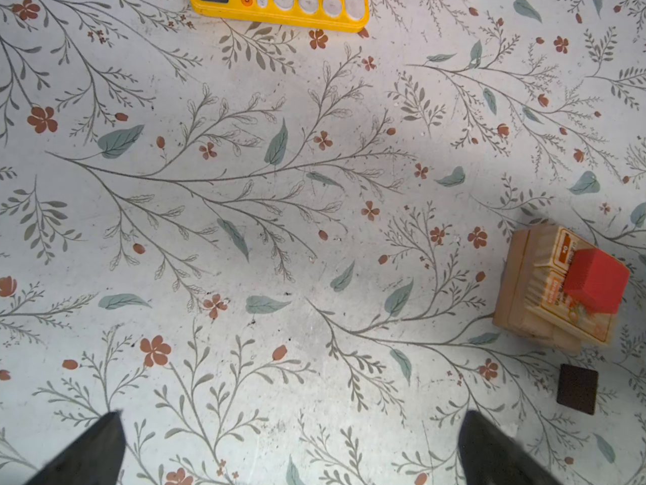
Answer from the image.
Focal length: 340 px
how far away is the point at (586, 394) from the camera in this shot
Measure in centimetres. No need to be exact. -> ~27 cm
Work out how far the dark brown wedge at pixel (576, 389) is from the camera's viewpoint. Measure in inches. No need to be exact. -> ~11 in
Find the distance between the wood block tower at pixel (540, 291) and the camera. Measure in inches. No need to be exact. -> ~10 in
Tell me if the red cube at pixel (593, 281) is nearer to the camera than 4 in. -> no
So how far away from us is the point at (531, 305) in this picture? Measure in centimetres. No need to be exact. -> ~25 cm
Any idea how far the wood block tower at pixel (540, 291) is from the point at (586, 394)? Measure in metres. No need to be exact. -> ~0.09 m
